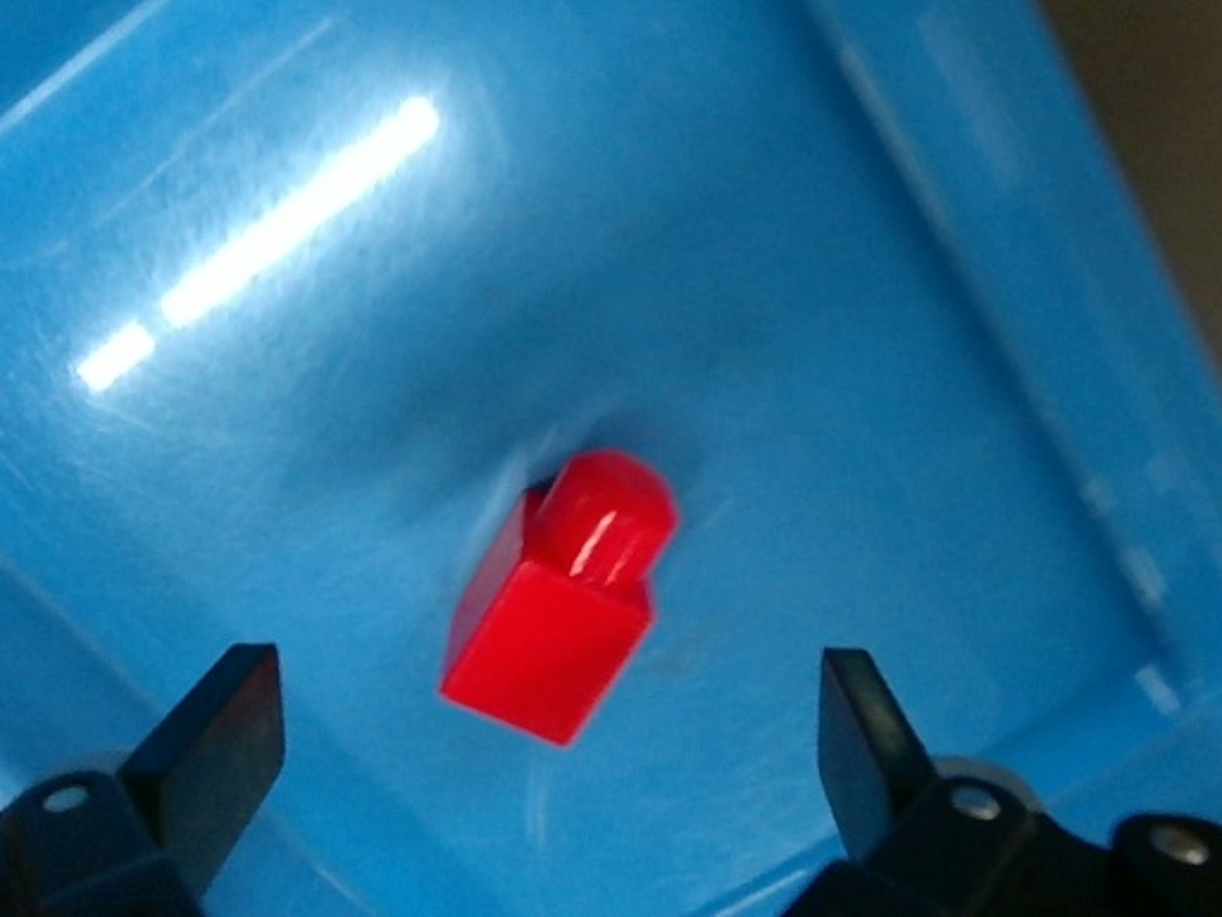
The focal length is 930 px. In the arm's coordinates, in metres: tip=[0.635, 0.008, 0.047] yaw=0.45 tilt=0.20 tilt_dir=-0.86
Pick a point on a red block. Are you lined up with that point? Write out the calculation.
Red block: at (553, 596)
Where the gripper would land: (550, 641)
Gap right in the picture ≈ 0.002 m
Gap up in the picture ≈ 0.010 m
Picture right, in the arm's axes = (cos(yaw), sin(yaw)) = (cos(0.45), sin(0.45)) = (0.900, 0.435)
Picture up, in the arm's axes = (-sin(yaw), cos(yaw)) = (-0.435, 0.900)
Move = gap right · picture right + gap up · picture up = 0.002 · (0.900, 0.435) + 0.010 · (-0.435, 0.900) = (-0.003, 0.010) m
Target = tip + move = (0.635, 0.008) + (-0.003, 0.010) = (0.632, 0.018) m
Length of the move = √((-0.003)² + 0.010²) = 0.010 m
Lined up (within 0.02 m)? 0.010 < 0.02, so yes
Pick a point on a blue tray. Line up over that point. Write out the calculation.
Blue tray: at (315, 132)
Where the gripper would land: (550, 641)
Gap right in the picture ≈ -0.042 m
Gap up in the picture ≈ 0.098 m
Picture right, in the arm's axes = (cos(yaw), sin(yaw)) = (cos(0.45), sin(0.45)) = (0.900, 0.435)
Picture up, in the arm's axes = (-sin(yaw), cos(yaw)) = (-0.435, 0.900)
Move = gap right · picture right + gap up · picture up = -0.042 · (0.900, 0.435) + 0.098 · (-0.435, 0.900) = (-0.080, 0.070) m
Target = tip + move = (0.635, 0.008) + (-0.080, 0.070) = (0.555, 0.078) m
Length of the move = √((-0.080)² + 0.070²) = 0.106 m
Lined up already (within 0.02 m)? 0.106 ≥ 0.02, so no
